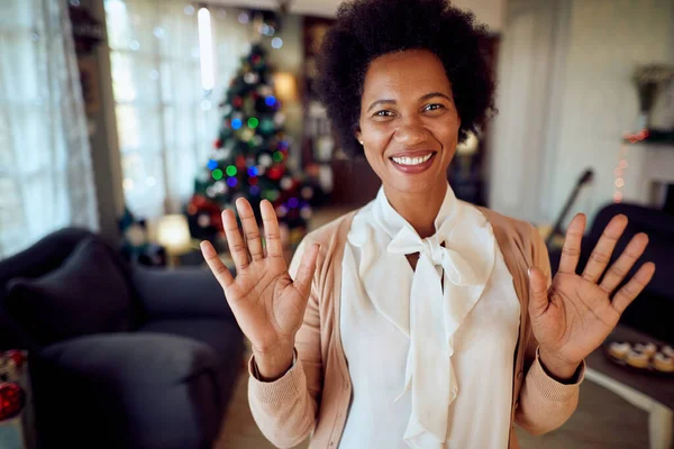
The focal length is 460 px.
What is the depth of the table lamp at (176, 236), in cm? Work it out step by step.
Endpoints: (172, 213), (172, 266)
True size: about 38.0 cm
Apparent size = 266 - 213 = 53 px
Depth = focal length * true size / apparent size = 460 * 38.0 / 53 = 329.8 cm
